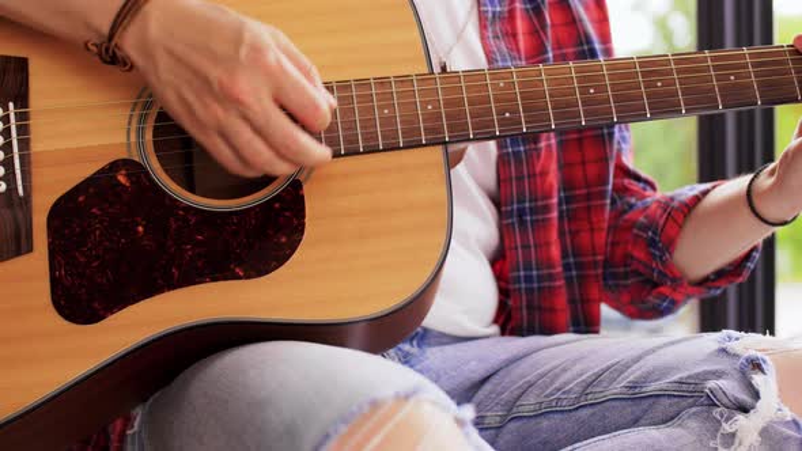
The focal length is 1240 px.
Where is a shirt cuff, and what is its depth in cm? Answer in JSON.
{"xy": [666, 243], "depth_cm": 111.7}
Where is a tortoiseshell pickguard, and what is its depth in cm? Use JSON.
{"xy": [157, 242], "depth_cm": 89.7}
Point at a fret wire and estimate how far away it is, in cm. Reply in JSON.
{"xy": [377, 113], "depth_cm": 93.6}
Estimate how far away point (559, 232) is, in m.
1.162
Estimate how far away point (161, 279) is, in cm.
89.1
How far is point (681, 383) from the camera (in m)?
0.935
